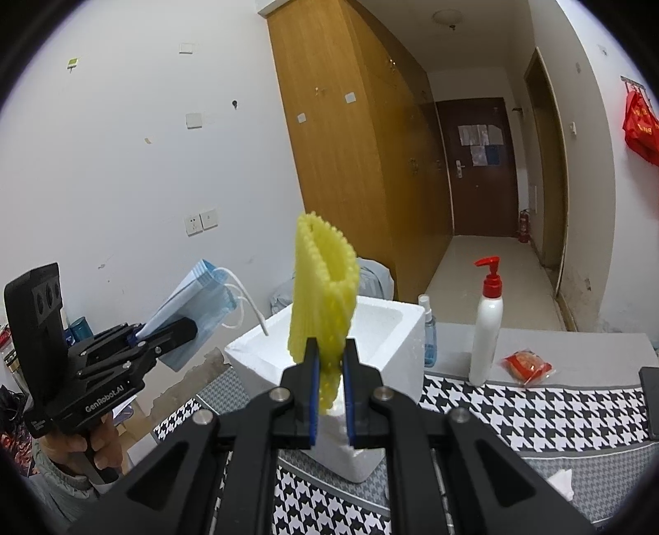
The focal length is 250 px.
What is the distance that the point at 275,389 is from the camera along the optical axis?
0.08m

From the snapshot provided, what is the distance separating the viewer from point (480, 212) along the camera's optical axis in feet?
10.22

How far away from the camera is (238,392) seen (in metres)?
0.42

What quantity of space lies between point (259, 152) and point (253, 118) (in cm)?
23.1

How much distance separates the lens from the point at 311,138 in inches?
54.73

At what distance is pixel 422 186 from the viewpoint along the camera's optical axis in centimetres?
196.0

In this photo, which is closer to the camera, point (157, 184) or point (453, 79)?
point (157, 184)

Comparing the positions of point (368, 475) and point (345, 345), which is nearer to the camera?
point (345, 345)

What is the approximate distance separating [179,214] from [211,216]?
0.17 metres

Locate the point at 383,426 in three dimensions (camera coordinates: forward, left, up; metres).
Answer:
(0.068, -0.017, -0.045)

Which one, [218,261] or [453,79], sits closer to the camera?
[218,261]

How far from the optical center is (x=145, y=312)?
867mm

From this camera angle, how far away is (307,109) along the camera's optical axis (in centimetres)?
130.7

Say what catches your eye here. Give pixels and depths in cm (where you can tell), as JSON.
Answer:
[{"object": "mask", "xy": [193, 296], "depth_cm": 17.0}, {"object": "net", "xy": [323, 288]}, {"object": "box", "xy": [387, 329]}]

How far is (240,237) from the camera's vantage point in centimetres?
126.6

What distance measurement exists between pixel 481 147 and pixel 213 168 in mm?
3391

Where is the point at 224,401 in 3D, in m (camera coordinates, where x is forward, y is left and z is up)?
(0.399, 0.194, -0.224)

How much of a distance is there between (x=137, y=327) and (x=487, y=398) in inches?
17.35
